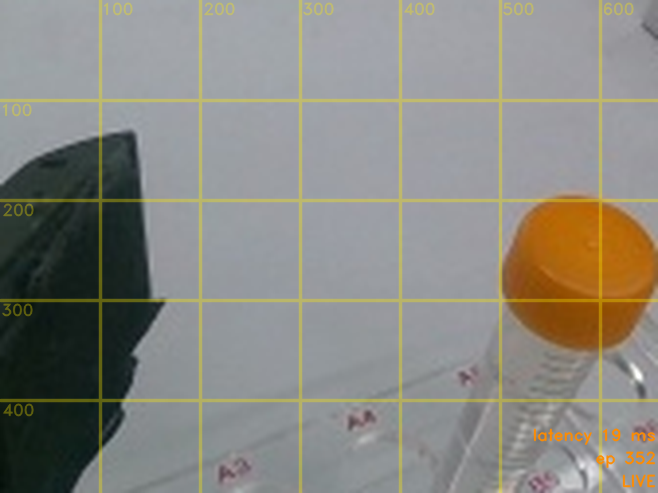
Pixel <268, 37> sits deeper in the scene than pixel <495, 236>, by 6.5cm.
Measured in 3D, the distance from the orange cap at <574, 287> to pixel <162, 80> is 24.5cm.
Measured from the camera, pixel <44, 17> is 34.7cm away.
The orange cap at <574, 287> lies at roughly 11.5cm from the camera.
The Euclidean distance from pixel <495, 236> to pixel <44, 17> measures 20.3cm.
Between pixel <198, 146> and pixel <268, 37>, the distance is 7.7cm.
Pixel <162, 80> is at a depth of 32.9cm.
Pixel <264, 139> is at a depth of 31.2cm.
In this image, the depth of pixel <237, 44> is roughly 35.1cm.
